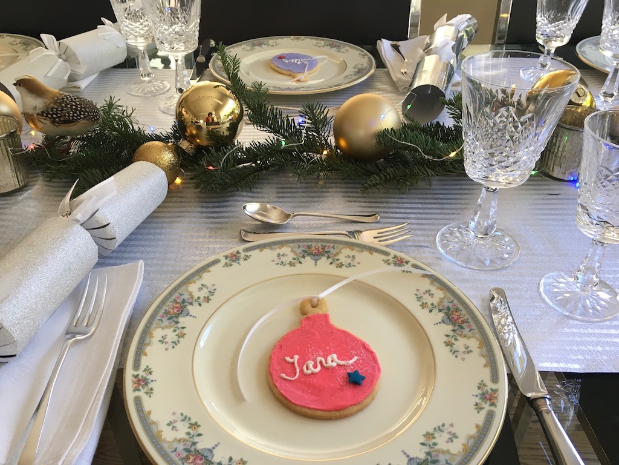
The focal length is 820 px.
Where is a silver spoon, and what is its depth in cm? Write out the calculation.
Pixel: (286, 217)
Edge pixels: (242, 208), (379, 218)
Span in the image = sqrt((379 - 242)^2 + (218 - 208)^2) = 137 px
True span ≈ 14.5 cm
Depth = focal length * true span / span in the image = 820 * 14.5 / 137 = 86.8 cm
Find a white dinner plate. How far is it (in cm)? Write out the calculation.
Pixel: (318, 82)
Edge pixels: (210, 62), (375, 66)
Span in the image = sqrt((375 - 210)^2 + (66 - 62)^2) = 165 px
True span ≈ 24.3 cm
Depth = focal length * true span / span in the image = 820 * 24.3 / 165 = 120.8 cm
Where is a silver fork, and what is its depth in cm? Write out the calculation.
Pixel: (356, 234)
Edge pixels: (240, 235), (410, 235)
Span in the image = 410 - 240 = 170 px
True span ≈ 17.5 cm
Depth = focal length * true span / span in the image = 820 * 17.5 / 170 = 84.4 cm
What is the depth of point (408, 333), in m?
0.723
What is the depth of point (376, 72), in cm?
119.8
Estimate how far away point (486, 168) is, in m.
0.805
